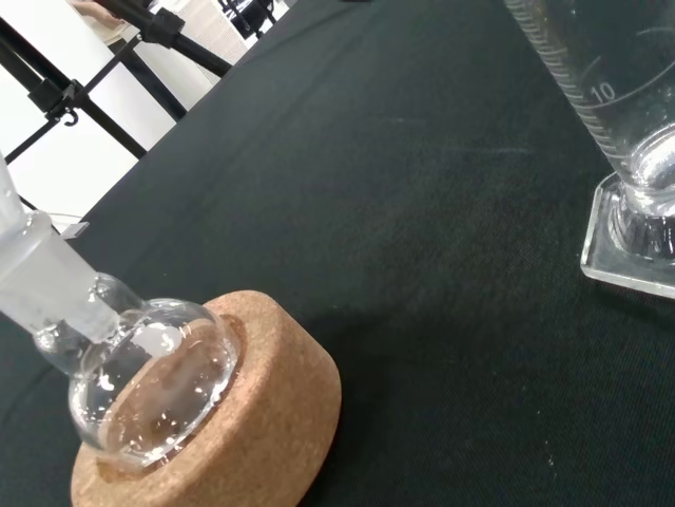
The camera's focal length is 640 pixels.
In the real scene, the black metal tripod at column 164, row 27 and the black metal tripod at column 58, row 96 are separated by 0.201 m, point to point.
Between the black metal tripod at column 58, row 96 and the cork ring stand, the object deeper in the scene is the black metal tripod.
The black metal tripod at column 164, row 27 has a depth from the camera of 0.726 m.
